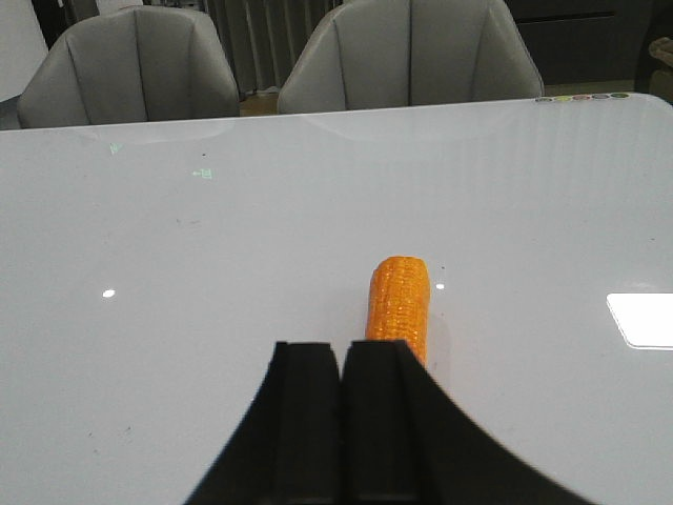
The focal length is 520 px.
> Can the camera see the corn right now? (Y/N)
Y.
